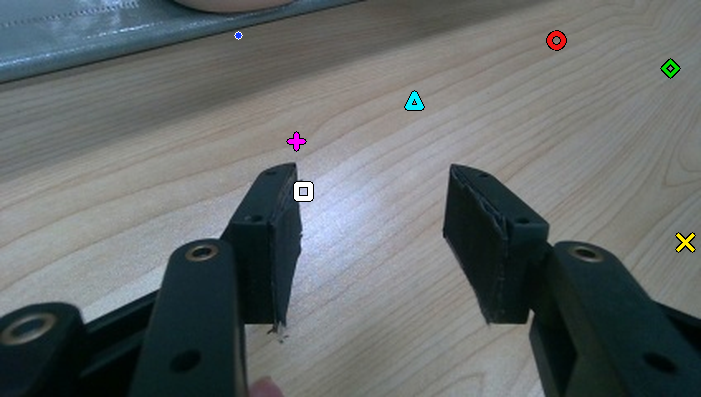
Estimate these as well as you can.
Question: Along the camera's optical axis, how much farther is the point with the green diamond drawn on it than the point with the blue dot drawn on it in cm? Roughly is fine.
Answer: 10 cm.

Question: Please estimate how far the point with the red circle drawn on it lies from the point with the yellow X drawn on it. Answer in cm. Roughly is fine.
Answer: 16 cm.

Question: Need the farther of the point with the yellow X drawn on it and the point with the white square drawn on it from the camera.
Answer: The point with the yellow X drawn on it.

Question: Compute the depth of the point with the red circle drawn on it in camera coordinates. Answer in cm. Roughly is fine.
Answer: 26 cm.

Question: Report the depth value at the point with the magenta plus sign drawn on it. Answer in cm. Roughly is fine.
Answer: 16 cm.

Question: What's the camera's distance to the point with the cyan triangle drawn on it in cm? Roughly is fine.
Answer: 20 cm.

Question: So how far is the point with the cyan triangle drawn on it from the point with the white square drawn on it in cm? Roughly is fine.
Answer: 9 cm.

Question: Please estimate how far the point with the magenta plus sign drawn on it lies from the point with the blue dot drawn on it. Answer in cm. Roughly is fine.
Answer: 7 cm.

